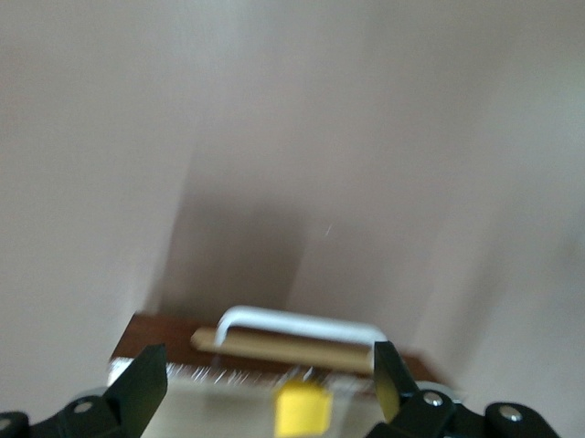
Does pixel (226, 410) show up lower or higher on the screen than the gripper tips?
lower
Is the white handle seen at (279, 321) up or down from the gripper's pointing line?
down
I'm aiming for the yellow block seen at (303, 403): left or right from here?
right
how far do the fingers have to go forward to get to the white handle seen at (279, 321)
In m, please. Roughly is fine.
0.16 m
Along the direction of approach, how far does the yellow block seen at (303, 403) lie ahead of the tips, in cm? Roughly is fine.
13 cm
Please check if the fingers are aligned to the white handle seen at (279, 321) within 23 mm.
no
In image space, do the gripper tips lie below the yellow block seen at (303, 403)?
no
